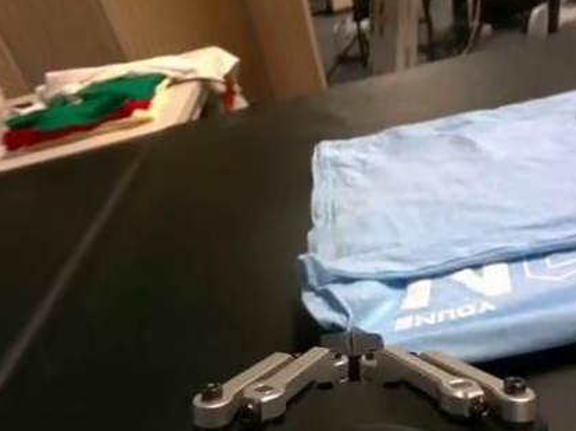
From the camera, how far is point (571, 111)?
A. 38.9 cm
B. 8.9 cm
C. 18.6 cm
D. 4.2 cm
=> A
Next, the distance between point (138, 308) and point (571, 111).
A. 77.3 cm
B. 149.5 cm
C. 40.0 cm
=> C
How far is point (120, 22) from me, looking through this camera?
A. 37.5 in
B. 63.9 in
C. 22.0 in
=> B
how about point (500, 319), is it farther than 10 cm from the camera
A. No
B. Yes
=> B
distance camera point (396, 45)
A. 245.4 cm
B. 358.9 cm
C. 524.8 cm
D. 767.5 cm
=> A
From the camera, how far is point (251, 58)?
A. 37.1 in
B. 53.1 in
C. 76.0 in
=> C
